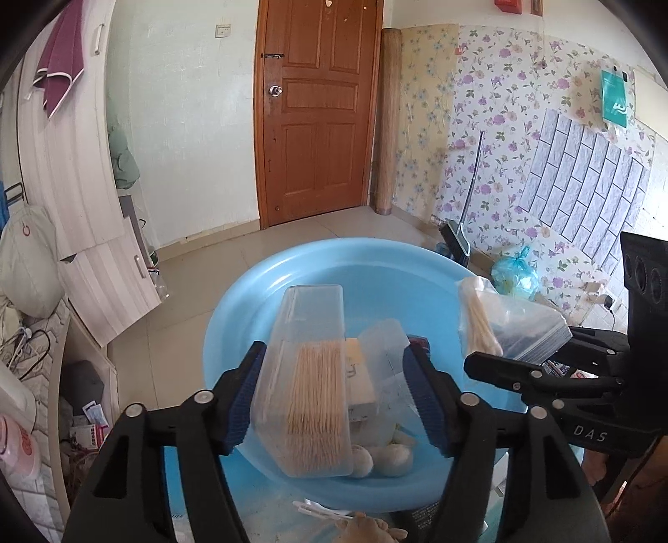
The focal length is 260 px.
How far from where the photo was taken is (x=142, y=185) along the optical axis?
1.003 m

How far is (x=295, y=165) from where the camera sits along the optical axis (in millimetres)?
1483

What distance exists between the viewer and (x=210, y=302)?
42.08 inches

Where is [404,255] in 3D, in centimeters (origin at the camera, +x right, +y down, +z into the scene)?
(7.5, -2.6, 27.1)

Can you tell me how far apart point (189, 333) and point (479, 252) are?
62.28 inches

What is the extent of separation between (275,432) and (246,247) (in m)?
1.439

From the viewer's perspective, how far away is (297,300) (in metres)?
0.134

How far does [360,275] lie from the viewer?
0.277m

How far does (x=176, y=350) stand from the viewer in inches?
33.44

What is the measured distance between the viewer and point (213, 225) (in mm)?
1399

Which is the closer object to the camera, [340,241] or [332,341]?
[332,341]

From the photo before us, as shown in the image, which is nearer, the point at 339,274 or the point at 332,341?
the point at 332,341

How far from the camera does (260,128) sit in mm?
1220

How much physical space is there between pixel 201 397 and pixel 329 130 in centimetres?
171.1

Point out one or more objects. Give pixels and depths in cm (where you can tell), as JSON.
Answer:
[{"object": "clear plastic toothpick box", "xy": [305, 389]}, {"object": "round light-blue basin", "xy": [234, 318], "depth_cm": 18.7}]

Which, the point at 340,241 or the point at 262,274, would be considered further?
the point at 340,241

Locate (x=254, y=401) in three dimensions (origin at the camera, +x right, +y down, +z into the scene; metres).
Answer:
(-0.034, 0.051, 0.094)

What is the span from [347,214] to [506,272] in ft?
3.827
